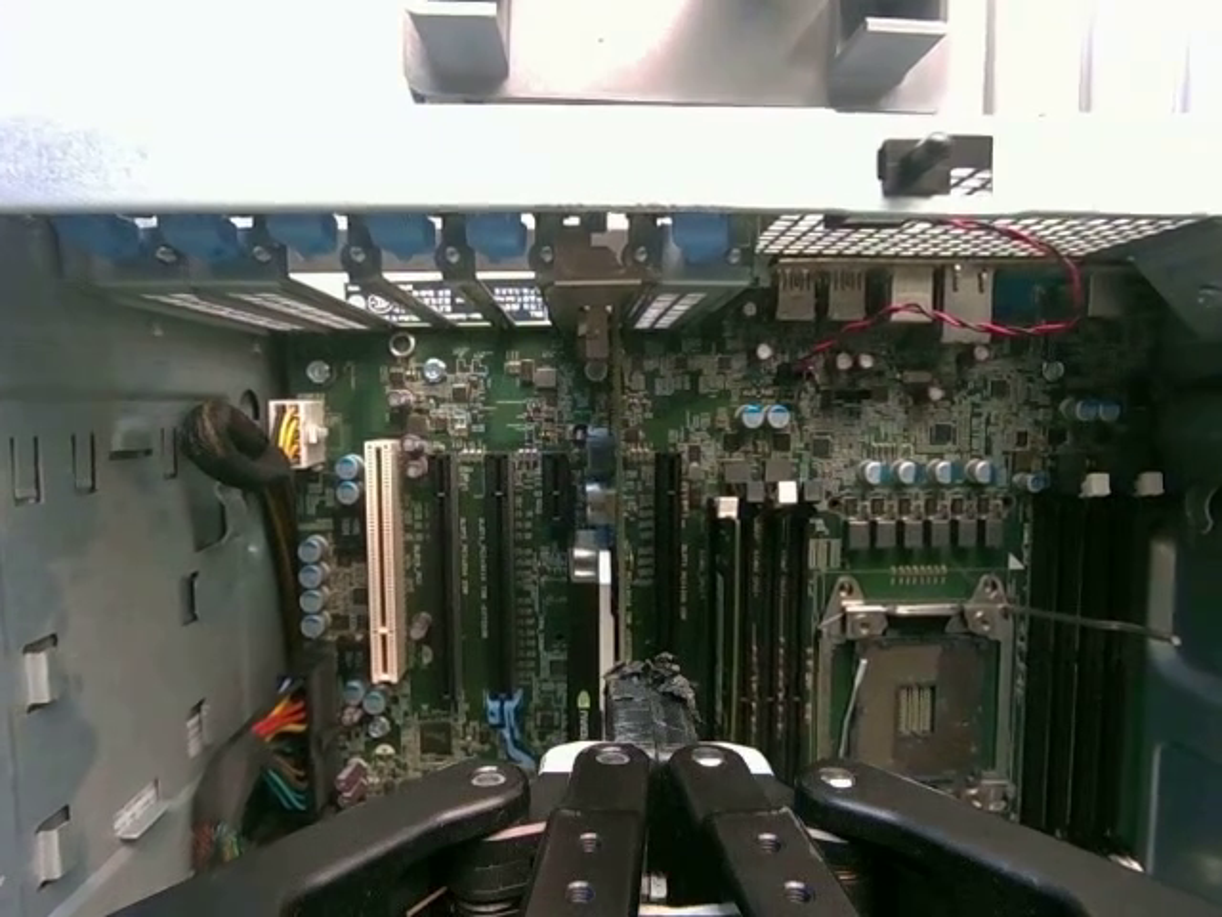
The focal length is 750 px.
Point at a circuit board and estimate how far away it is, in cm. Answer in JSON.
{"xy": [766, 491], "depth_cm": 26.9}
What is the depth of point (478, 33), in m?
0.254
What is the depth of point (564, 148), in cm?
12.1
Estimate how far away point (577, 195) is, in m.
0.122
